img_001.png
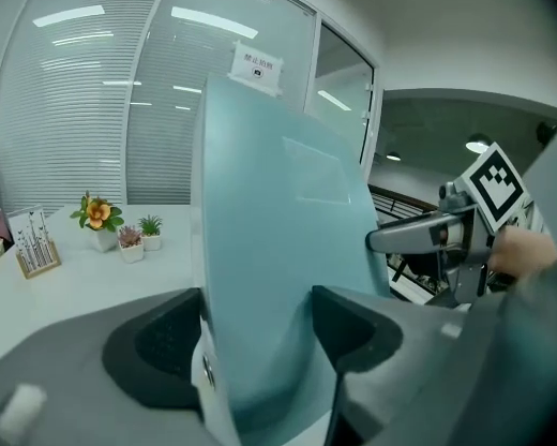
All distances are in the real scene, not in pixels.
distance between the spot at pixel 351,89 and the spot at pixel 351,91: 0.1 feet
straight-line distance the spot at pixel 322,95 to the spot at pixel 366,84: 1.9 feet
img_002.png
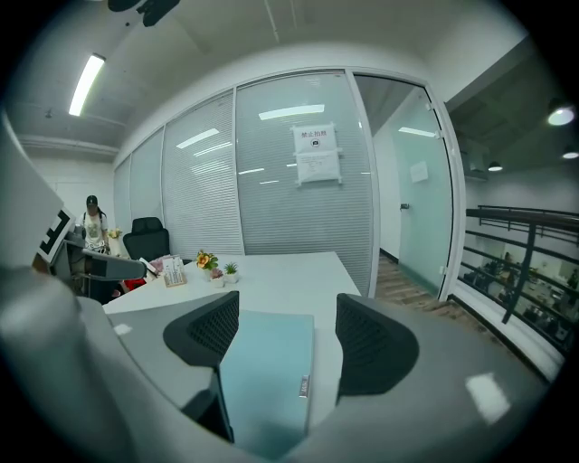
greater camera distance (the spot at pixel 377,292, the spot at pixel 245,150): The spot at pixel 377,292
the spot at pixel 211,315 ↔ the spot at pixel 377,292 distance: 6.1 feet
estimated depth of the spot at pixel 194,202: 3.9 feet
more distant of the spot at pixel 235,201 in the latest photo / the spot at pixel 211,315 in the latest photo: The spot at pixel 235,201 in the latest photo
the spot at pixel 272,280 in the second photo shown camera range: 1.8 feet
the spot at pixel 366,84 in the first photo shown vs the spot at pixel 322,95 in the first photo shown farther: The spot at pixel 322,95 in the first photo shown
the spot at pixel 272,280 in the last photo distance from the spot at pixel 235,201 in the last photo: 2.6 feet
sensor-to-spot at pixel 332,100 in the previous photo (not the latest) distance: 5.3 feet
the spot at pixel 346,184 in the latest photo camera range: 3.1 feet
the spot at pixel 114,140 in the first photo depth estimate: 1.6 feet
